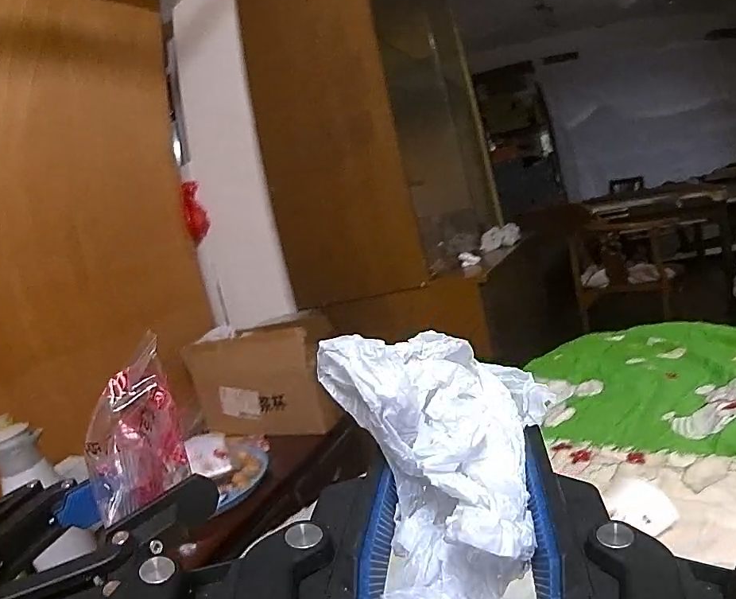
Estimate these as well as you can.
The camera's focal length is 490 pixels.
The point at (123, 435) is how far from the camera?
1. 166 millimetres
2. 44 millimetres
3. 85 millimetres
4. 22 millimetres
1. 166 millimetres
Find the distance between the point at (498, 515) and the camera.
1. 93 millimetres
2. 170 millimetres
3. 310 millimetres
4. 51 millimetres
1. 93 millimetres
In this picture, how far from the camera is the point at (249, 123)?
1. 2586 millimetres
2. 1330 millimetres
2. 1330 millimetres
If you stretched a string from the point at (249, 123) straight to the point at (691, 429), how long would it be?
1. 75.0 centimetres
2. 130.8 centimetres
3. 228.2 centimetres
2. 130.8 centimetres
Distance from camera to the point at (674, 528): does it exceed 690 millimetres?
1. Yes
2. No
2. No
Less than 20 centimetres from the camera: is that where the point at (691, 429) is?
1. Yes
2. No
2. No
